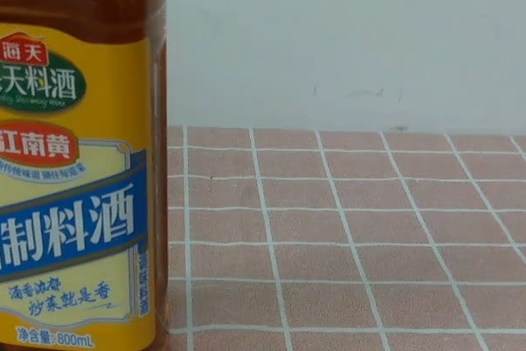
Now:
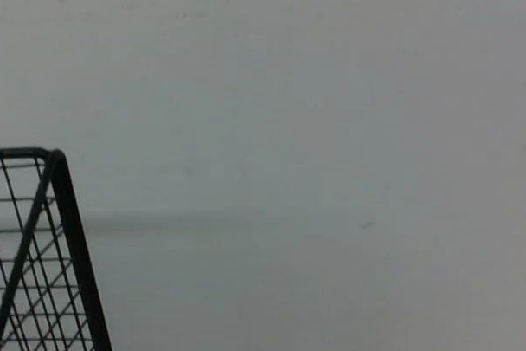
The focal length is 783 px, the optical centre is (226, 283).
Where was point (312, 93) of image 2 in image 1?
out of view
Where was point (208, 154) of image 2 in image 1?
out of view
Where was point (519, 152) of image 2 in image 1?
out of view
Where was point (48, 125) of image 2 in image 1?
out of view
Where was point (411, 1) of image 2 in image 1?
out of view
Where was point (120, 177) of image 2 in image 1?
out of view
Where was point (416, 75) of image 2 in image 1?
out of view
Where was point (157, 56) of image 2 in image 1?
out of view
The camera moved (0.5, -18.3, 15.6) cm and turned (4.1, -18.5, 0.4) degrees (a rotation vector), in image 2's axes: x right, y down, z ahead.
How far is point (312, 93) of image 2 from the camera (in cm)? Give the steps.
Same point in image 1: out of view, so can't triangulate
Depth: about 33.8 cm
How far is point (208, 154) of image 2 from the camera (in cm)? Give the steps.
Same point in image 1: out of view, so can't triangulate
Depth: about 36.3 cm
